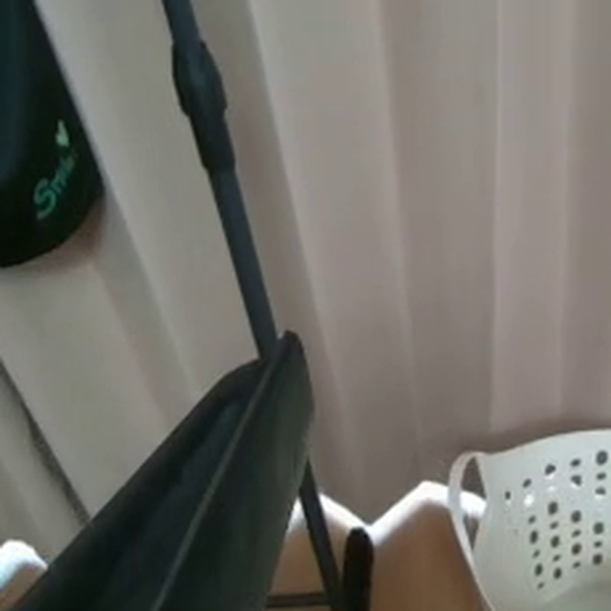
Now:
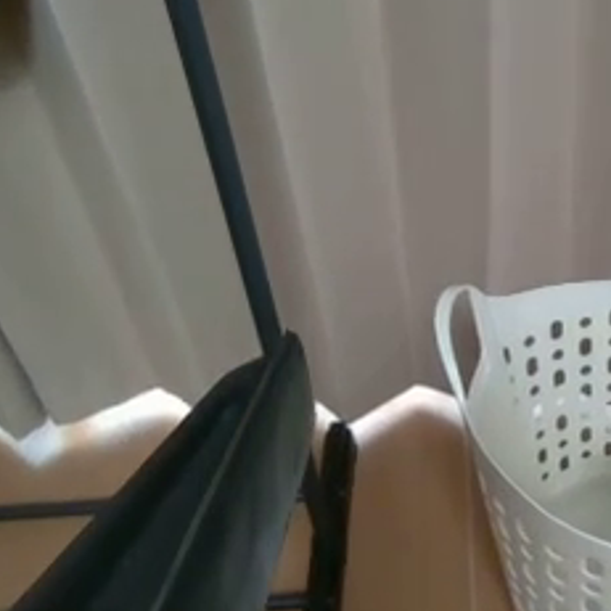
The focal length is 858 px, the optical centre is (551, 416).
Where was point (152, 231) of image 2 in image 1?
[197, 379]
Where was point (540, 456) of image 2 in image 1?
[537, 570]
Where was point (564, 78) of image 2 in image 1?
[556, 254]
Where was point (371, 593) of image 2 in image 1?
out of view
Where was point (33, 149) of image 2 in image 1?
[95, 314]
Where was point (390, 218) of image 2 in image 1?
[404, 362]
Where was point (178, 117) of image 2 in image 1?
[222, 289]
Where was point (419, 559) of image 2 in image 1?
out of view
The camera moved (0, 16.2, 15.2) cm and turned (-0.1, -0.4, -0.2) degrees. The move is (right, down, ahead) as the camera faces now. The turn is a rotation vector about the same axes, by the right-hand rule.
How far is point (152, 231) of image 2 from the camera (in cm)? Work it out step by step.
In image 1: (197, 379)
Lens distortion: small
Corrected for the turn = (197, 379) rotated by (0.1, 0.4, 0.2) degrees = (204, 376)
Parallax in y = 376 - 231 = 145 px
Pixels from centre = 376 - 416 = -40 px
Depth = (focal length * move down - pixels from centre * move ahead) / parallax = (858 * 16.2 - (-40) * 15.2) / 145 = (13899.6 - (-608)) / 145 = 14507.6 / 145 = 100.1 cm
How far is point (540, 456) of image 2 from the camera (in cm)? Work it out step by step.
In image 1: (537, 570)
Lens distortion: small
Corrected for the turn = (537, 570) rotated by (0.1, 0.4, 0.2) degrees = (542, 568)
Parallax in y = 568 - 456 = 112 px
Pixels from centre = 568 - 416 = 152 px
Depth = (focal length * move down - pixels from centre * move ahead) / parallax = (858 * 16.2 - 152 * 15.2) / 112 = (13899.6 - 2310.4) / 112 = 11589.2 / 112 = 103.5 cm
